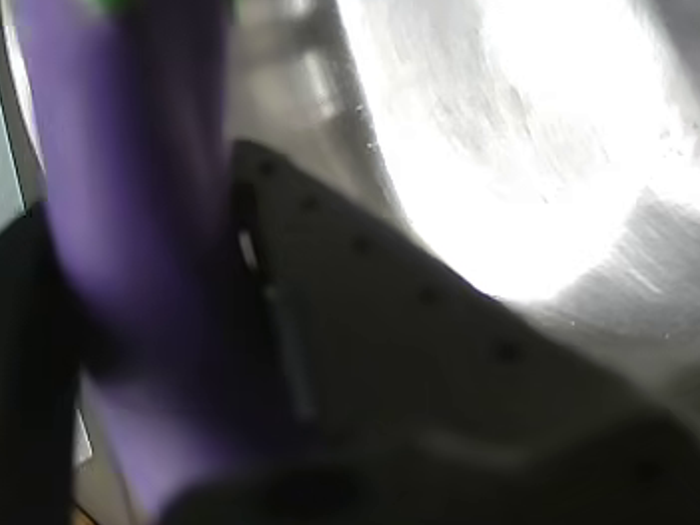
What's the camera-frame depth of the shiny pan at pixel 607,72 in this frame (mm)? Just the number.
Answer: 210
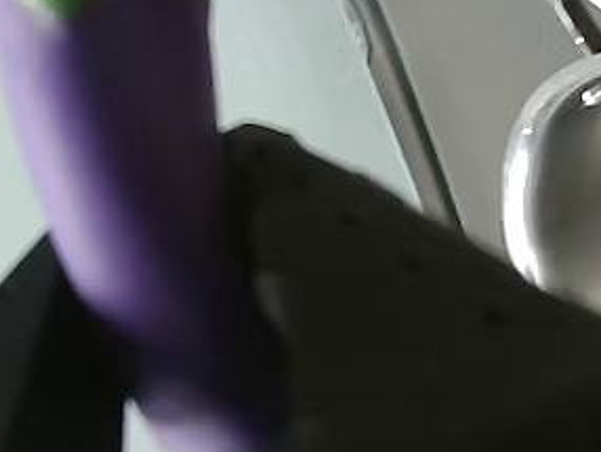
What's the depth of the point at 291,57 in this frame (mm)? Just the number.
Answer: 536
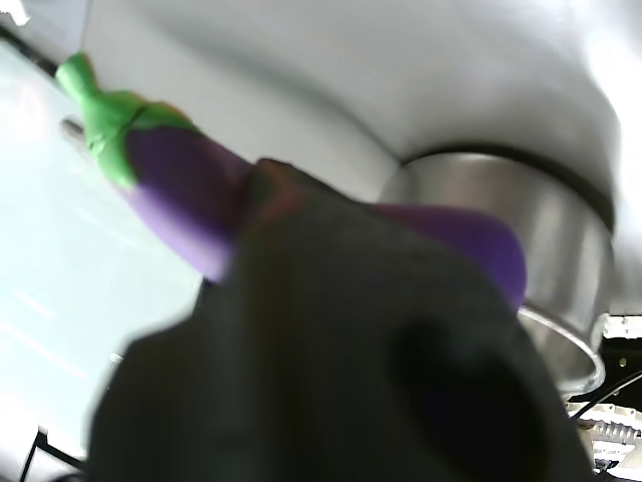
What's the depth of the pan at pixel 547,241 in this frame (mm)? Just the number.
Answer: 201
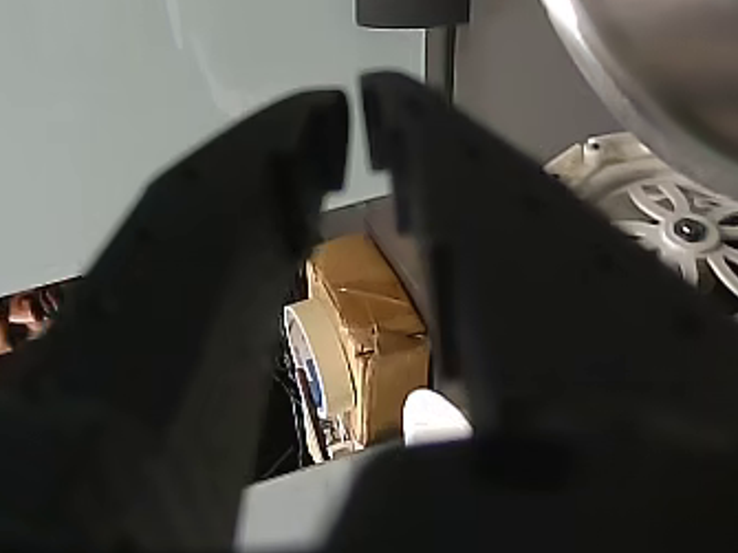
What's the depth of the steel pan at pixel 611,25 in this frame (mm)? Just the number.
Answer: 277
